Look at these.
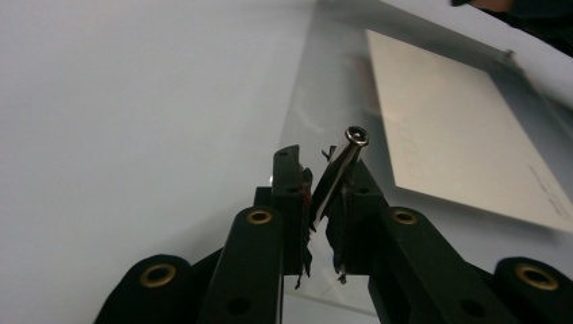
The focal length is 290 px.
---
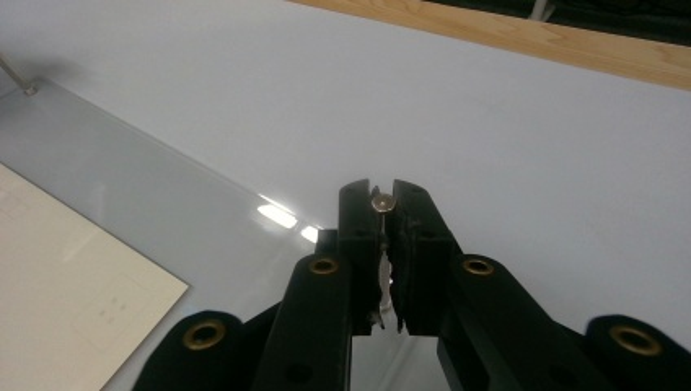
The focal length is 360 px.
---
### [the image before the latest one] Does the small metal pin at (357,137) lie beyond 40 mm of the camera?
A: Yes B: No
A

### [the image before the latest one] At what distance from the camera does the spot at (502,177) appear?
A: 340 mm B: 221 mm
B

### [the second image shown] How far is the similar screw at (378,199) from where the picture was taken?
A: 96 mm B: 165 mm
A

